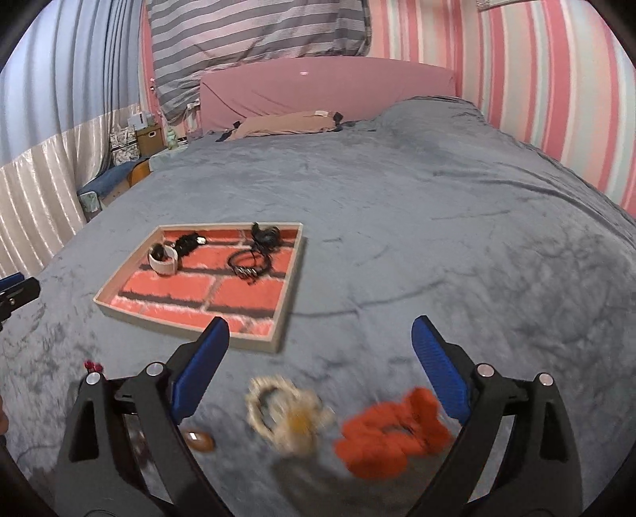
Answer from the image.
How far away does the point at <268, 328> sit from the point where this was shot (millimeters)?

294 mm

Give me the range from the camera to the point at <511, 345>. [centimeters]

22 cm

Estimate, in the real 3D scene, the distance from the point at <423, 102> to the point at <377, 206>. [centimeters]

125 cm

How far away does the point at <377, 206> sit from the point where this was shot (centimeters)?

55 cm

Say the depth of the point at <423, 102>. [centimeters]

127 cm

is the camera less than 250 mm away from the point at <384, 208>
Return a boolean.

False

